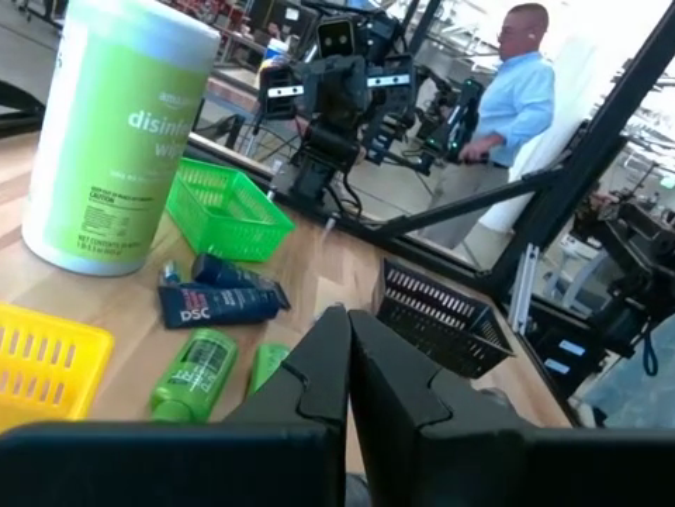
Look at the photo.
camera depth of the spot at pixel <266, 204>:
573 mm.
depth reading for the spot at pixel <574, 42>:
3227 mm.
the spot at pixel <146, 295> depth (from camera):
385 mm.
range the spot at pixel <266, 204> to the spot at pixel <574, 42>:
3438 mm.
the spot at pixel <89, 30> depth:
293 mm.
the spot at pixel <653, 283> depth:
814 mm.
